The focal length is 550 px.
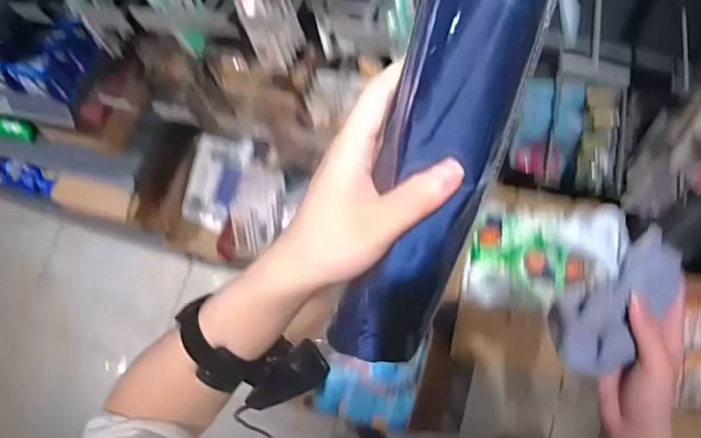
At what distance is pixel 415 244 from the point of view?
311 millimetres

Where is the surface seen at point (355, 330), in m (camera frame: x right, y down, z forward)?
(0.003, 0.074, 0.359)

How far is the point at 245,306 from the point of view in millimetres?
327

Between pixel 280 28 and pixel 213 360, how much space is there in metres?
0.608

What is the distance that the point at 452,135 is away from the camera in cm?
27.7

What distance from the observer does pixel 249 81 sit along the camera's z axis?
100.3 centimetres

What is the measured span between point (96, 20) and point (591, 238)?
915mm

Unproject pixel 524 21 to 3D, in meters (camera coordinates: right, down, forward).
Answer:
(0.087, -0.097, 0.248)

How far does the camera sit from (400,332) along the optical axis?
35.0 centimetres

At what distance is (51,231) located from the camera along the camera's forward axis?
164.8 cm

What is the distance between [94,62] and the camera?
3.311ft

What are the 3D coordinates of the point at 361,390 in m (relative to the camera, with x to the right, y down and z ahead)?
(0.029, 0.442, 1.360)

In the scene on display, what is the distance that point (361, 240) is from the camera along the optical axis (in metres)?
0.293

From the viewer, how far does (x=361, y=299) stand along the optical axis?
13.54 inches
